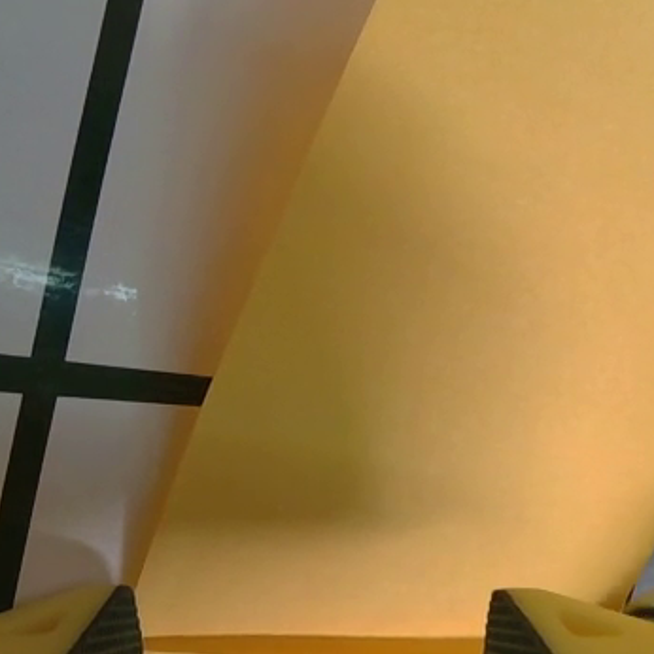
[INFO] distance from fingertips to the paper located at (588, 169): 0.071 m.
